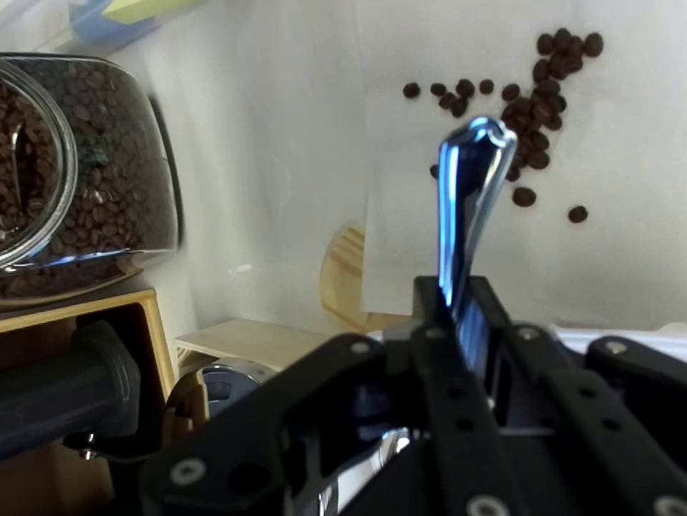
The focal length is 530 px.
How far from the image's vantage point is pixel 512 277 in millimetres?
276

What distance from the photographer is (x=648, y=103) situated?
23.4 centimetres

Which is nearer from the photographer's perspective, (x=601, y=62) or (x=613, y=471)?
(x=613, y=471)

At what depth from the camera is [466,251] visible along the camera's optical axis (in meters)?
0.146

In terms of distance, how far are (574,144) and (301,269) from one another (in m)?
0.186

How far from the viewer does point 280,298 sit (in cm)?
37.3

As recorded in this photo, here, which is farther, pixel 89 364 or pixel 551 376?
pixel 89 364

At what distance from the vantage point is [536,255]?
0.268m

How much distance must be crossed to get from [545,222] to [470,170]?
0.474 feet

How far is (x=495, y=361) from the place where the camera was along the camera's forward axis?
131 millimetres

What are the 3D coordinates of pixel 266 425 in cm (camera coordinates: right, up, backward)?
(-1.4, -3.0, -9.5)

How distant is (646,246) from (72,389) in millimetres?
392

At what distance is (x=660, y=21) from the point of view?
227mm

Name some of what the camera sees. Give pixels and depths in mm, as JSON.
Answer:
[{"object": "bean jar", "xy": [120, 151], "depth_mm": 343}, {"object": "handle", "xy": [461, 193], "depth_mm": 140}]

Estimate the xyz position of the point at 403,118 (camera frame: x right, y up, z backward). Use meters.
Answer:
(0.034, 0.080, -0.301)

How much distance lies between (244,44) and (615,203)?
25.7 centimetres

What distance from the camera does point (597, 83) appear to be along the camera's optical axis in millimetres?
243

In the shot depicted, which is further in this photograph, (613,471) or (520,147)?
(520,147)
